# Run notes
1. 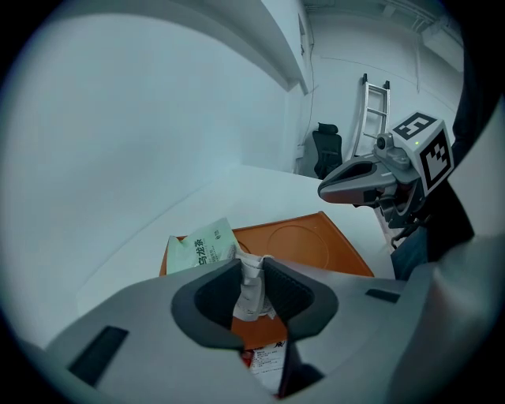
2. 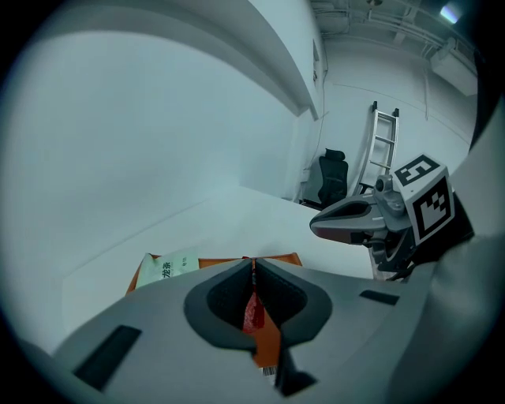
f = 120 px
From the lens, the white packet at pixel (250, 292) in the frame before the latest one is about 10.4 centimeters away.
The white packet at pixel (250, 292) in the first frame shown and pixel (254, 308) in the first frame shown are 2.6 centimeters apart.
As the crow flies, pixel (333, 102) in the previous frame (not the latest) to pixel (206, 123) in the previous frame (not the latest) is 200.0 centimeters.
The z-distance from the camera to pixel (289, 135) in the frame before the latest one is 129.2 centimeters.
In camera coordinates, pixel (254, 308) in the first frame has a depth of 10.5 centimeters.
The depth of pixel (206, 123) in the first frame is 35.7 centimeters.
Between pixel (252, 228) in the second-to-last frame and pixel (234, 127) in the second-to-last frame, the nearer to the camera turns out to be pixel (252, 228) in the second-to-last frame.
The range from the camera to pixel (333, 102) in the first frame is 124.1 centimeters.
